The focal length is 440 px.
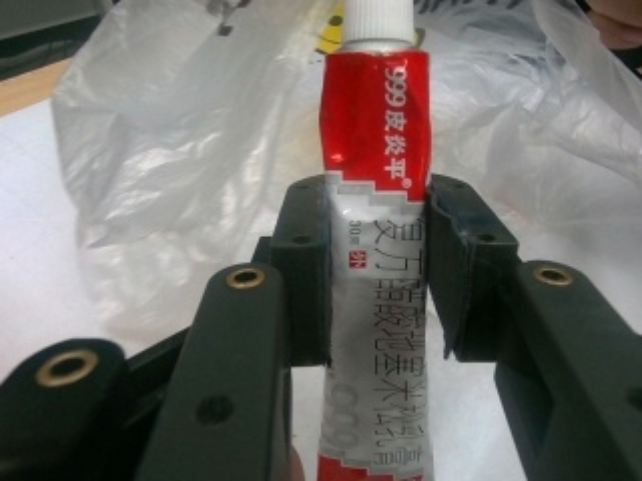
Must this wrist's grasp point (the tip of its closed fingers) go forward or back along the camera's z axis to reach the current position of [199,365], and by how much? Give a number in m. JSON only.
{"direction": "back", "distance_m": 0.049}

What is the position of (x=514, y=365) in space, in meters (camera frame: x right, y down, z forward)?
(0.033, 0.022, 0.072)

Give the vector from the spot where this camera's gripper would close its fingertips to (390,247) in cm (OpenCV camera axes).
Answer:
(0.2, 0.6, -1.2)

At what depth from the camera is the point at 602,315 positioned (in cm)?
6.2

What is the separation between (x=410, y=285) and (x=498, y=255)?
2.6 cm

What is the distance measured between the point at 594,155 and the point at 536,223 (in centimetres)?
8.8

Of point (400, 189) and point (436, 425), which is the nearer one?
point (400, 189)

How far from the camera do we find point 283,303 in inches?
2.87

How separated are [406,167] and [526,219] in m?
0.25

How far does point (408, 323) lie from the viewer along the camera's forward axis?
0.323 ft

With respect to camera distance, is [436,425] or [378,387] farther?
[436,425]

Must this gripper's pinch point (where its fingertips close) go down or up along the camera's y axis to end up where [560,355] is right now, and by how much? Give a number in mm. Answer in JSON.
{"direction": "down", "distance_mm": 20}

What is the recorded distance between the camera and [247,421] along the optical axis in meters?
0.05

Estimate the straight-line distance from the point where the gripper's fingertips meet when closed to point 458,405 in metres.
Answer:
0.15

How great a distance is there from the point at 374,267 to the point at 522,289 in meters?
0.04

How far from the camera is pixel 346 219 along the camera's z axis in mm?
93

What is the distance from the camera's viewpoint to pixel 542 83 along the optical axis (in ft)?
1.25

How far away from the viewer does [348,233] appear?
9.5cm

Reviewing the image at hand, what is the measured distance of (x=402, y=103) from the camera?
8.2 cm

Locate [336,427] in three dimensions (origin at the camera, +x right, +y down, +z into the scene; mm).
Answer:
(4, 45, 105)

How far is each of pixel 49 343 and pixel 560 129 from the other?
14.43 inches

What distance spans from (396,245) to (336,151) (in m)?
0.02

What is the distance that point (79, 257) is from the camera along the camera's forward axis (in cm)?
27.3

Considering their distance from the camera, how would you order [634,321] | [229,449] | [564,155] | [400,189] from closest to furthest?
1. [229,449]
2. [400,189]
3. [634,321]
4. [564,155]

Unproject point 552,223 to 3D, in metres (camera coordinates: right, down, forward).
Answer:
(0.163, -0.012, 0.294)

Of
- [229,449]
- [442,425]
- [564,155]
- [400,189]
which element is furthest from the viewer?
[564,155]
